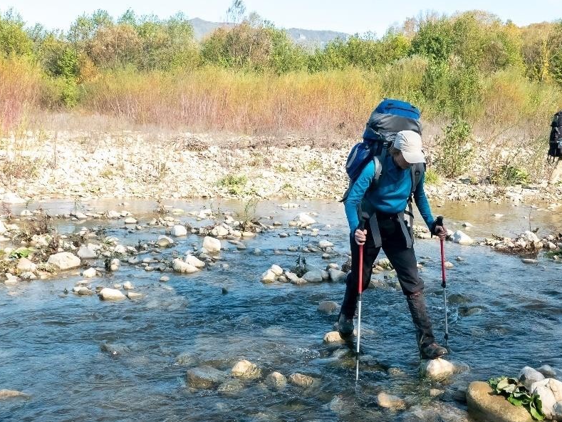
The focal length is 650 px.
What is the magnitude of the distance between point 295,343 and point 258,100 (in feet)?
65.8

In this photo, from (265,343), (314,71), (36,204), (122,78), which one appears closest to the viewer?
(265,343)

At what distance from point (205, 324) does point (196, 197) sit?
9988 mm

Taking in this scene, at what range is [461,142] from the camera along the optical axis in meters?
19.3

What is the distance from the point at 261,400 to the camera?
542 cm

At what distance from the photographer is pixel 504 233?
12395 millimetres

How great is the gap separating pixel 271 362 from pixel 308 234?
6208 mm

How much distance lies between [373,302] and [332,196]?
946 cm

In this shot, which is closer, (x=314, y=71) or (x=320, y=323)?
(x=320, y=323)

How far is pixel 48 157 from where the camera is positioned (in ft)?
63.0

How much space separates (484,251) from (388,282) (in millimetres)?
2647

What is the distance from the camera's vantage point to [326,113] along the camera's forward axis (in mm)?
25147

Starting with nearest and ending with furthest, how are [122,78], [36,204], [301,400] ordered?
[301,400] < [36,204] < [122,78]

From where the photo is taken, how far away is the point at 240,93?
26069mm

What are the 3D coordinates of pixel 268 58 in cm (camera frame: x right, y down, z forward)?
(-68, -864, 3718)

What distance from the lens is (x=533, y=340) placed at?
6.72m

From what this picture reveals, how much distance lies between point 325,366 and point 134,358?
1.84 metres

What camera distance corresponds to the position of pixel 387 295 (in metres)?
8.41

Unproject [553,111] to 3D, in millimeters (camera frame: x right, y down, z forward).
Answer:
(11070, -4034, 25659)

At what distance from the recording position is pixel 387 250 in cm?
632

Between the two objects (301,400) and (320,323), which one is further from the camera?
(320,323)

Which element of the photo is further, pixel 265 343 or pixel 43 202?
pixel 43 202

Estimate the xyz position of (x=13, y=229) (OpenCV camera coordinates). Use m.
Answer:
(-4.72, 0.32, 11.96)
